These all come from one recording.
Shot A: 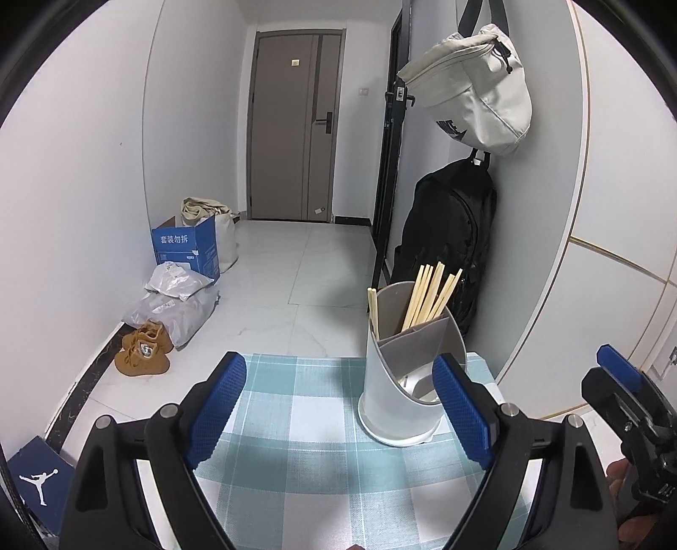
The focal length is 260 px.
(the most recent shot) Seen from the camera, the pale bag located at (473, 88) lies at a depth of 11.1 in.
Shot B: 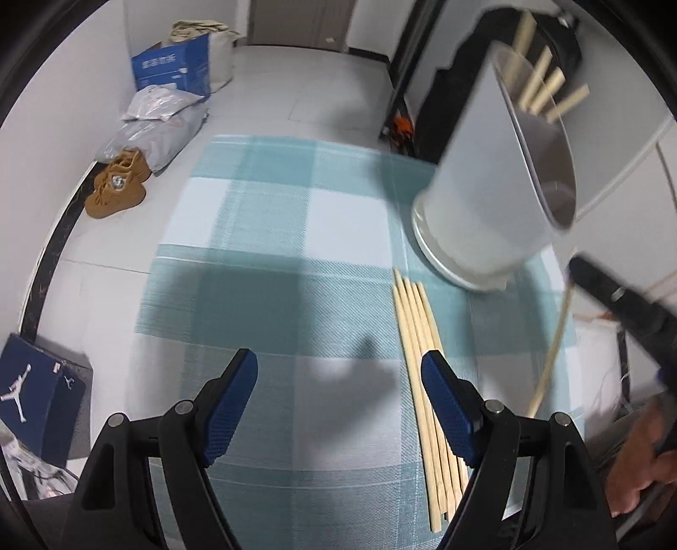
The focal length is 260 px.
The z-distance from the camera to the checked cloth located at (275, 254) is 7.4 in.
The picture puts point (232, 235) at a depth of 7.3 in.
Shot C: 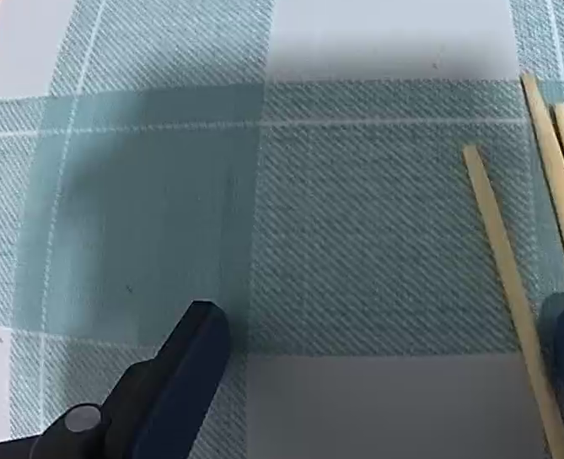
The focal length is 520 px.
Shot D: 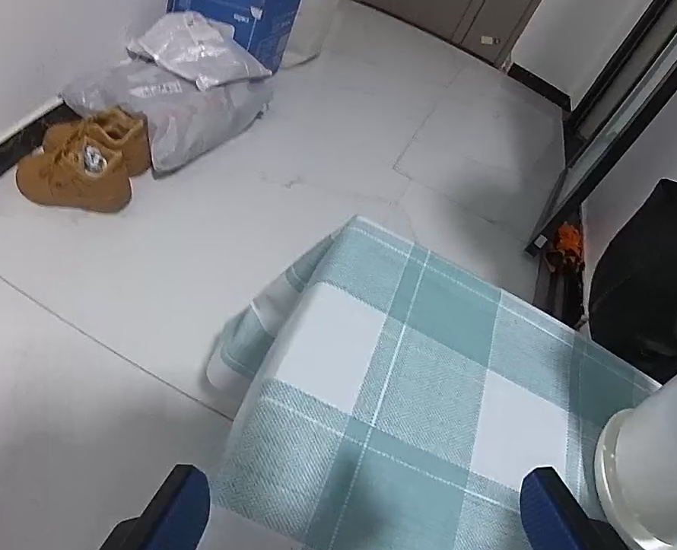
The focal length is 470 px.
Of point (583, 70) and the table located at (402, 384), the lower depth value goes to the table located at (402, 384).
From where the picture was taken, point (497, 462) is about 9.5 in away.
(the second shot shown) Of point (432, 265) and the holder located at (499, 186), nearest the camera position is the holder located at (499, 186).
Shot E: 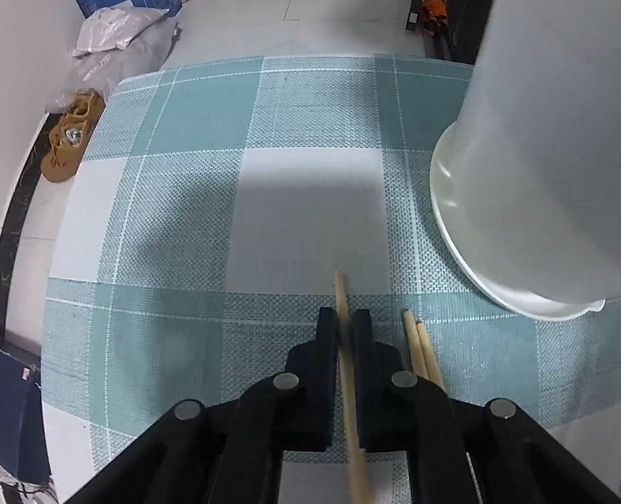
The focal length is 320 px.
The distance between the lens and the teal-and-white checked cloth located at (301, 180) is 5.9 in.
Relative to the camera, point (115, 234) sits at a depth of 5.7 in.
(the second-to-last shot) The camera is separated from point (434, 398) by 10.1 in.
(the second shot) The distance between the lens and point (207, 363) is 5.7 in.
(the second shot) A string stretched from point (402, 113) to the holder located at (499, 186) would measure 50.4 in.
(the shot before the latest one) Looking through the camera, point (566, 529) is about 3.0 in away.
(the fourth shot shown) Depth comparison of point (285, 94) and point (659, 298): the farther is point (285, 94).
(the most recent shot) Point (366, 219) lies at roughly 5.6 in from the camera.
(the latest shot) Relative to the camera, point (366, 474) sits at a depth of 4.2 in.
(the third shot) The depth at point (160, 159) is 5.6 in.
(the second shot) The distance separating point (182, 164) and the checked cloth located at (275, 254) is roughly 33.3 in.
